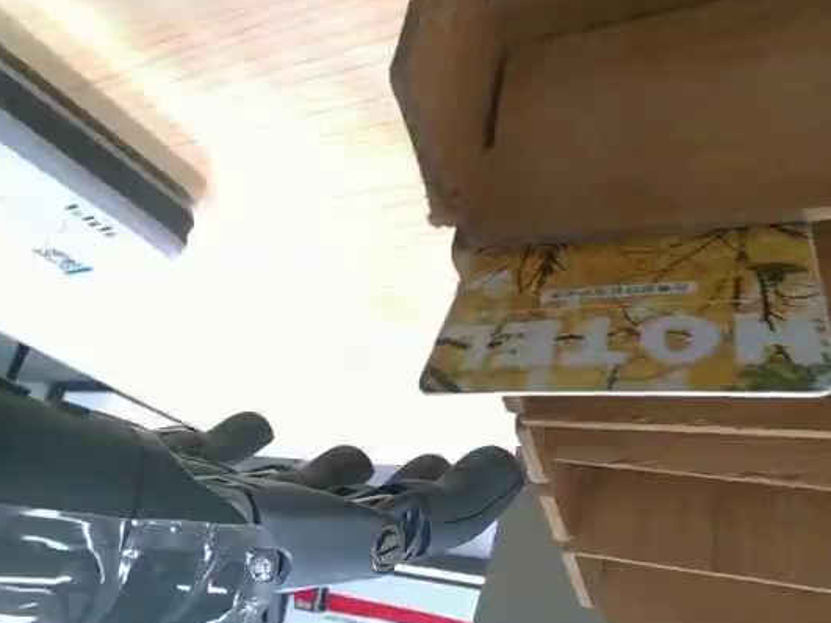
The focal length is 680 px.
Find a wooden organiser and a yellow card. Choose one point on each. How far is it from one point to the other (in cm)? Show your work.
Wooden organiser: at (759, 108), depth ≈ 11.2 cm
Yellow card: at (634, 312), depth ≈ 9.9 cm
Difference in the image plane ≈ 4.3 cm
Depth difference = 11.2 − 9.9 = 1.3 cm
Straight-line distance = √(difference in the image plane² + depth difference²) = √(4.3² + 1.3²) = 4.5 cm
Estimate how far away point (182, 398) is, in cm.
62.6
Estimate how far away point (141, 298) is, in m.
0.418
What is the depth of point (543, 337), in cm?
10.2
